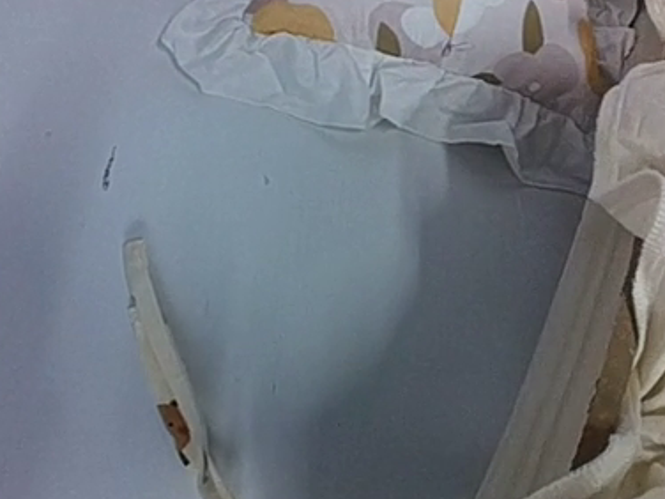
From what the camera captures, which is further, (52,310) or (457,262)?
(457,262)

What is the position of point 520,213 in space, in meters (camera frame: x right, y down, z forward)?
(0.117, -0.023, 0.363)

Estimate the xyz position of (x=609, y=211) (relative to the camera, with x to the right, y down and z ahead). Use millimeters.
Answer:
(106, -15, 214)

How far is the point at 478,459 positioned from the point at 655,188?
0.536ft

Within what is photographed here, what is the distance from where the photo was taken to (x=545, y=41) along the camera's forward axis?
334 mm

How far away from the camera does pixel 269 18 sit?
0.32 meters

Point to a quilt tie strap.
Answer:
(186, 452)

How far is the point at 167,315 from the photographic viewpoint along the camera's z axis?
0.892ft

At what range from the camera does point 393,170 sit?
13.74 inches

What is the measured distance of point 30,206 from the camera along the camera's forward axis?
0.28 meters

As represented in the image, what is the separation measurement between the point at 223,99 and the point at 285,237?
95mm

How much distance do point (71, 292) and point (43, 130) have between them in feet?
0.32

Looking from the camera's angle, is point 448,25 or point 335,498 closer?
point 335,498

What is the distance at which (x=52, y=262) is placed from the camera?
266 millimetres

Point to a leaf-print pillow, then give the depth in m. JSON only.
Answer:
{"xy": [395, 0], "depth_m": 0.319}

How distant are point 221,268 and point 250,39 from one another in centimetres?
13.1

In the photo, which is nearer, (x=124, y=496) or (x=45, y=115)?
(x=124, y=496)

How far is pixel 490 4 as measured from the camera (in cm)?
32.6

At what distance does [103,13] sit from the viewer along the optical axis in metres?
0.35
